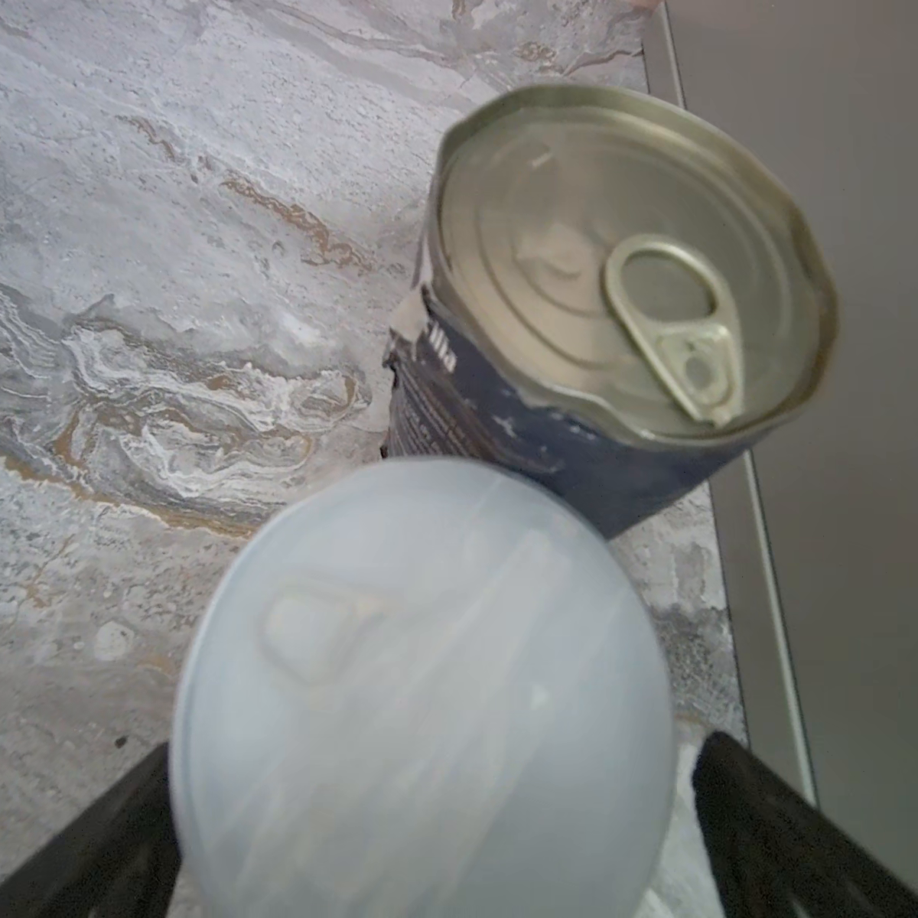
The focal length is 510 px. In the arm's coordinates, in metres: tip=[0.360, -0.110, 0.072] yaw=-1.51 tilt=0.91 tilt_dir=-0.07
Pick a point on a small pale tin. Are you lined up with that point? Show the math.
Small pale tin: pixel (421, 692)
Spot straight below the gripper: (437, 772)
Error right in the picture ≈ -0.006 m
Error up in the picture ≈ 0.010 m
Picture right, in the arm's axes = (cos(yaw), sin(yaw)) = (cos(-1.51), sin(-1.51)) = (0.061, -0.998)
Picture up, in the arm's axes = (-sin(yaw), cos(yaw)) = (0.998, 0.061)
Move = error right * picture right + error up * picture up = -0.006 * (0.061, -0.998) + 0.010 * (0.998, 0.061) = (0.010, 0.007) m
Target = tip + move = (0.360, -0.110) + (0.010, 0.007) = (0.370, -0.103) m
Distance to move = sqrt(0.010^2 + 0.007^2) = 0.012 m
Lined up (within 0.02 m)? 0.012 < 0.02, so yes
